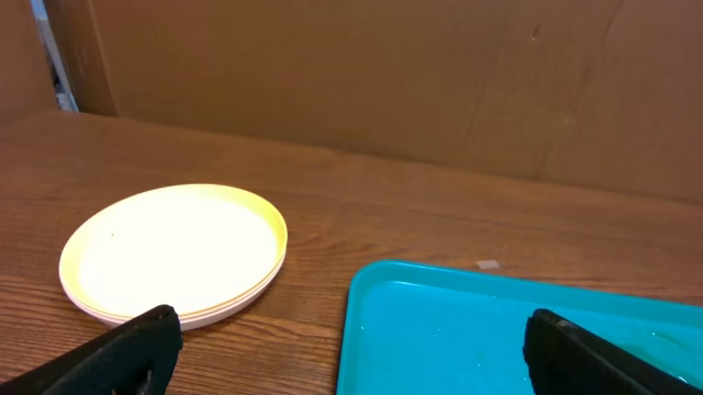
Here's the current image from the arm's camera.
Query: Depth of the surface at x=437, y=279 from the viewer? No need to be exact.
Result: about 35 centimetres
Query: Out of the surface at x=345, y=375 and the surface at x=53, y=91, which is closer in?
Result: the surface at x=345, y=375
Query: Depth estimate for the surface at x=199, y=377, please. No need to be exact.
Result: about 25 centimetres
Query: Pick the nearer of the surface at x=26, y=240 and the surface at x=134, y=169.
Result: the surface at x=26, y=240
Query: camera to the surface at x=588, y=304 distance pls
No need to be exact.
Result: about 35 centimetres
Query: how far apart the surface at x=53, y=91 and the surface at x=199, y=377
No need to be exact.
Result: about 66 centimetres
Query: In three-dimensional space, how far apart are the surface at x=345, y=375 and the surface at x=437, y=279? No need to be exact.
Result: about 14 centimetres
